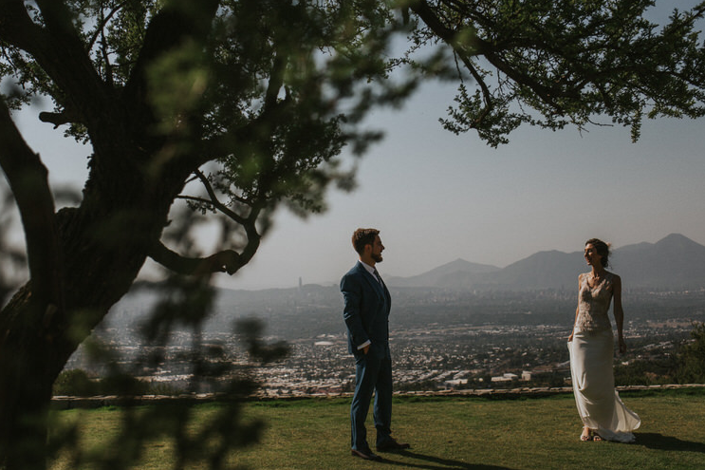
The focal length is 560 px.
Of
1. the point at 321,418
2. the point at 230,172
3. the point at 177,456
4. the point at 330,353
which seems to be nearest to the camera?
the point at 177,456

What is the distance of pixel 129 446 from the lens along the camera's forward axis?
1.27m

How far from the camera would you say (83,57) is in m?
2.88

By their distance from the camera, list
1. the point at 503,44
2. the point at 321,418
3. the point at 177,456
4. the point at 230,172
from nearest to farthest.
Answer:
the point at 177,456 → the point at 230,172 → the point at 503,44 → the point at 321,418

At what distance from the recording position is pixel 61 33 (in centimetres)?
282

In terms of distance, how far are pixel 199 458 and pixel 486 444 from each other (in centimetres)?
586

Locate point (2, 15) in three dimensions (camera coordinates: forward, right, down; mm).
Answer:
(2706, -1728, -1081)

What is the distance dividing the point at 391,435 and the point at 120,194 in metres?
5.41

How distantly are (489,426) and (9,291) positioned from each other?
6.89 meters

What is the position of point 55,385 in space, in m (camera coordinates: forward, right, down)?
(1.82, -0.97, 0.49)

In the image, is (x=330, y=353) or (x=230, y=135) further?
(x=330, y=353)

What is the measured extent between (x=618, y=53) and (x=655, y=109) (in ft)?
5.33

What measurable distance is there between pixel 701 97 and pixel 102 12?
7151 mm

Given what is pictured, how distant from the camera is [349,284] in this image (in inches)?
242

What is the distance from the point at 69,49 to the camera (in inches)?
111

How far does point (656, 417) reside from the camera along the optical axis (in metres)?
7.81

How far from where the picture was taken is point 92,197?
8.30 ft

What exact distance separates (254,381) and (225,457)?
18 cm

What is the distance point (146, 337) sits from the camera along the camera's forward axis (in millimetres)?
1264

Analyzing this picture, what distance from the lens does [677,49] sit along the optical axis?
6.86m

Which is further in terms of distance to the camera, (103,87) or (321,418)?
(321,418)

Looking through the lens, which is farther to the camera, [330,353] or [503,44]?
[330,353]

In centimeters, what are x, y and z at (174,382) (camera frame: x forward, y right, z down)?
(134, -43, 35)
